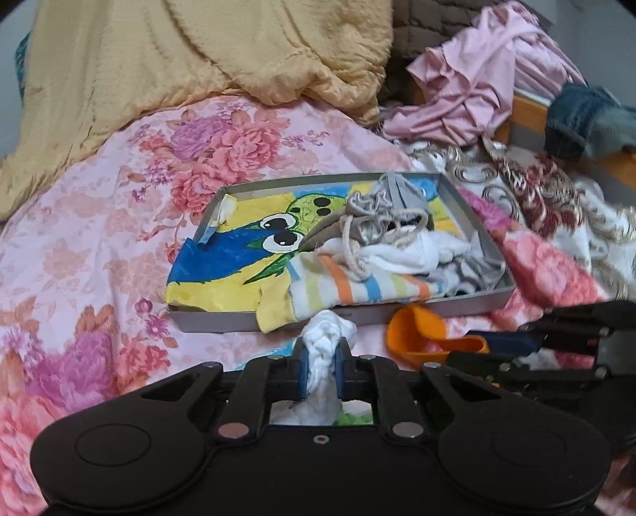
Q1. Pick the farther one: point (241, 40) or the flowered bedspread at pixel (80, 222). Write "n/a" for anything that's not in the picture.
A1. point (241, 40)

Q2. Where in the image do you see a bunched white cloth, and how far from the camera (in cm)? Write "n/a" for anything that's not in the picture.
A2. (326, 341), 13.1 cm

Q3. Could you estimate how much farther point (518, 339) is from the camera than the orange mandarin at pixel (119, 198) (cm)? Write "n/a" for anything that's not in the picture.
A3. n/a

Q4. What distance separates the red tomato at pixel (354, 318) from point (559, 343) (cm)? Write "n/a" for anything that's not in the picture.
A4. n/a

